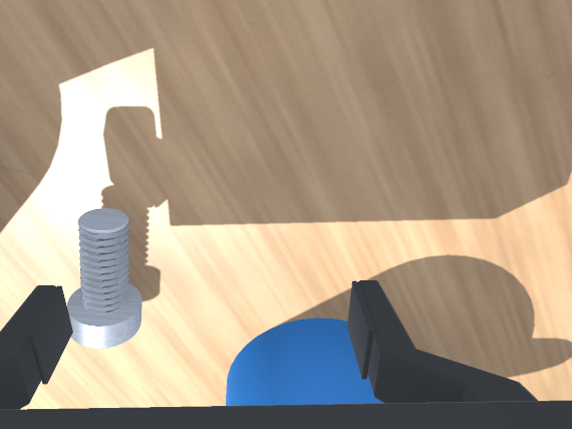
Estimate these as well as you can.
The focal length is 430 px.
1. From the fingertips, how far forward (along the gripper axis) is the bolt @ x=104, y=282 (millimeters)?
26 millimeters
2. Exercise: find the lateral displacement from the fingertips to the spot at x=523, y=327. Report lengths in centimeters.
12.2 centimeters right
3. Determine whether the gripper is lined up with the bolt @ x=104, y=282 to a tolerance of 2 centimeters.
no
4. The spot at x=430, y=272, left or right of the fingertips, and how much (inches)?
3.1 inches right
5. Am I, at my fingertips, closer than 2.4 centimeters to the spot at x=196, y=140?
no
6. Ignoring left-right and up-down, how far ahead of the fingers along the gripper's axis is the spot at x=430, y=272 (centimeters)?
4.5 centimeters
